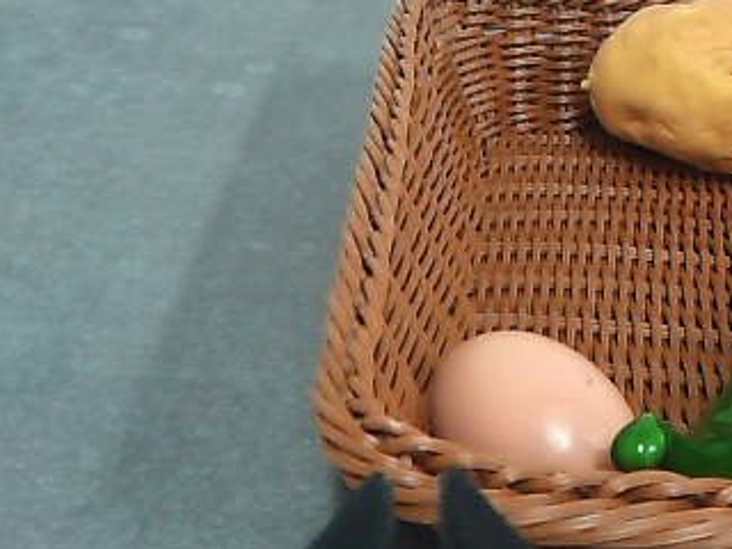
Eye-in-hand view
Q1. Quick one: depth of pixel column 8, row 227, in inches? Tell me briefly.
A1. It's 15.2 inches away.

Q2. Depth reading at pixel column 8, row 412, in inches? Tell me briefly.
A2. Its depth is about 12.1 inches.

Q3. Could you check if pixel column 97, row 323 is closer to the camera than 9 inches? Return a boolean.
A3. False

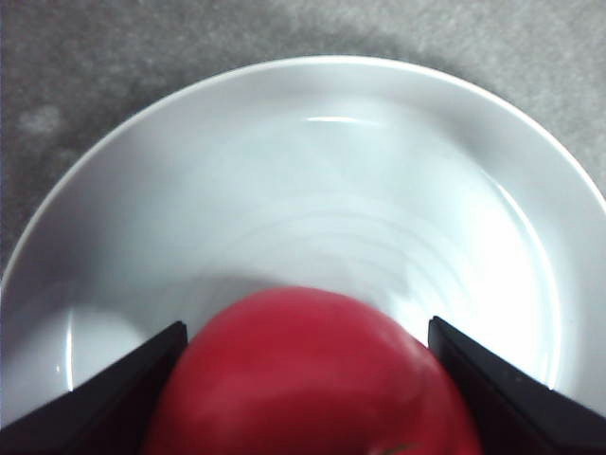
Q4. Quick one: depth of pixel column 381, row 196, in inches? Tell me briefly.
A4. It's 5.1 inches away.

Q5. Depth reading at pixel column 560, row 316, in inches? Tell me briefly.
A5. Its depth is about 5.5 inches.

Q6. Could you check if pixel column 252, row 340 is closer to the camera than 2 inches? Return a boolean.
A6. False

